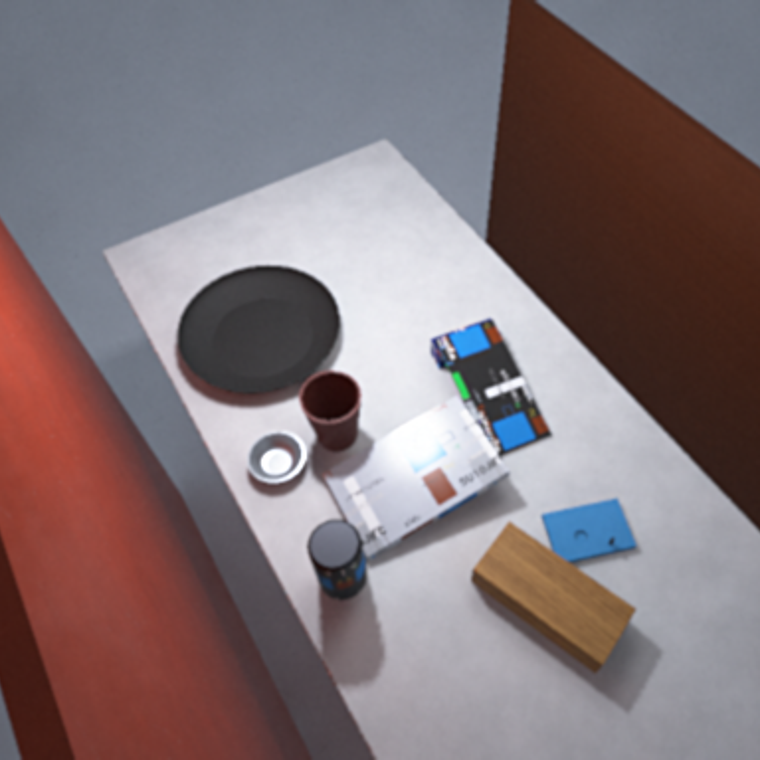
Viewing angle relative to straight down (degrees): 34
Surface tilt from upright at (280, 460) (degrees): 89
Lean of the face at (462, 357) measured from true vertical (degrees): 78
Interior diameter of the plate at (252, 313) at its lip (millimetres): 260
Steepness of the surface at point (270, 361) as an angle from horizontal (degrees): 0
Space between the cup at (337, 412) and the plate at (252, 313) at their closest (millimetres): 64
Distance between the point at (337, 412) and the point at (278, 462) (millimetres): 116
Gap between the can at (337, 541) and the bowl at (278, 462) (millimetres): 126
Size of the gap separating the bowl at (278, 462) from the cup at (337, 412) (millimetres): 22
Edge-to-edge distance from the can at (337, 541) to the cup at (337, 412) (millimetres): 146
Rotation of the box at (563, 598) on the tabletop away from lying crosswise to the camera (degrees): 40
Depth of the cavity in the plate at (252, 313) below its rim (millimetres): 32
